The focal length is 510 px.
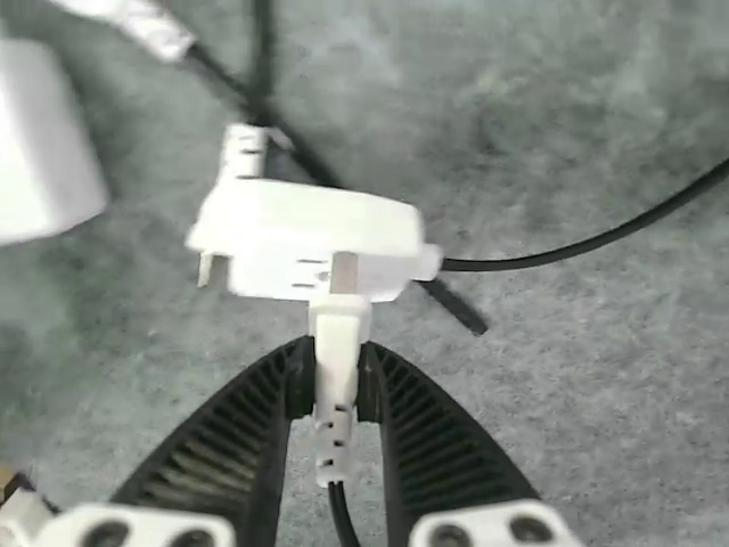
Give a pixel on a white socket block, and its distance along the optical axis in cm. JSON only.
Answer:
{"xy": [313, 244], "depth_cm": 12.7}

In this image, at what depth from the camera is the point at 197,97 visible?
0.150m

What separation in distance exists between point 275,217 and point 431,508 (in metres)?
0.074

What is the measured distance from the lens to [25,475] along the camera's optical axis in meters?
0.207

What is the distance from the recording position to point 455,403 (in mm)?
107

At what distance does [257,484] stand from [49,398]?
0.497 ft

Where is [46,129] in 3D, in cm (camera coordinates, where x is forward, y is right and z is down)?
(13.8, -8.8, -3.9)

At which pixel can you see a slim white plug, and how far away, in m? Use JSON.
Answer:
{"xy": [338, 325], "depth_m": 0.127}

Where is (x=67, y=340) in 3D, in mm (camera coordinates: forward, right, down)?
(183, -109, 23)

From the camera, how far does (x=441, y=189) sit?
0.158m

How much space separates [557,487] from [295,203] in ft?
0.524

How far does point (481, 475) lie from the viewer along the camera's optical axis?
0.087m

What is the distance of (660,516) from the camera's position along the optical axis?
0.211m

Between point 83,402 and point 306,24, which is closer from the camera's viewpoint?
point 306,24

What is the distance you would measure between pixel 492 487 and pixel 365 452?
0.410 ft

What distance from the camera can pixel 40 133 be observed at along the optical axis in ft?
0.445

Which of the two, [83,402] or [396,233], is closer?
[396,233]

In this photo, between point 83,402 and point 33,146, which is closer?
point 33,146

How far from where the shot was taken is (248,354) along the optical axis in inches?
7.27
